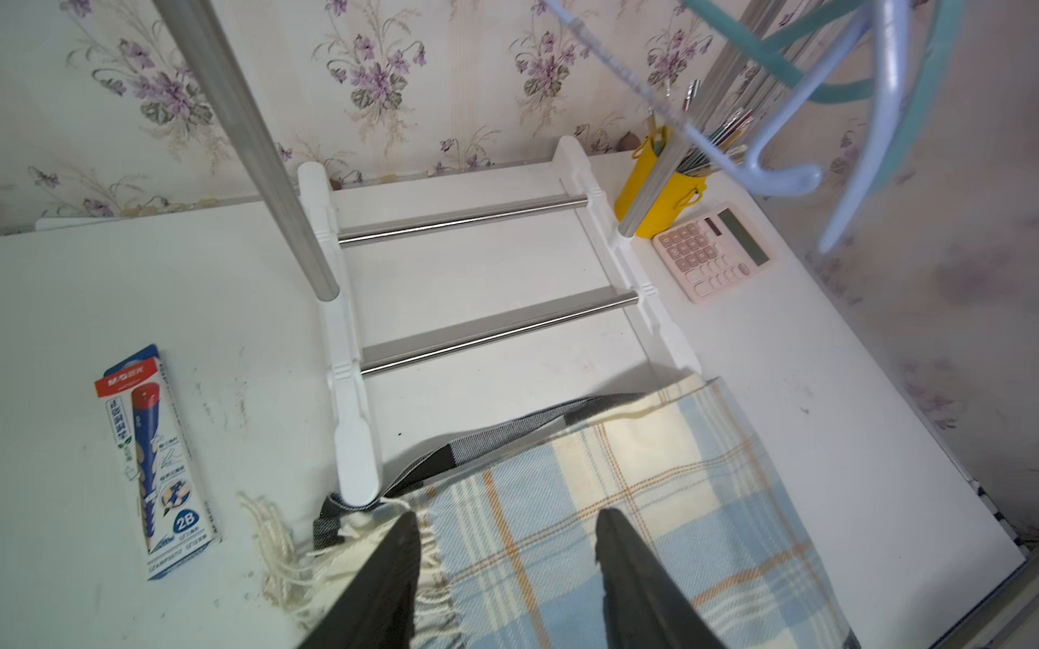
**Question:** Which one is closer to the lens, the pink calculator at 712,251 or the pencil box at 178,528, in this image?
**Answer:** pencil box

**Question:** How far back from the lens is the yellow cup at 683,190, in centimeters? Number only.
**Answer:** 47.8

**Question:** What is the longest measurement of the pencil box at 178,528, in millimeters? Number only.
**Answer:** 196

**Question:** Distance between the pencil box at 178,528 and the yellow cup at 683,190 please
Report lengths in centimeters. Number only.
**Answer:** 62.3

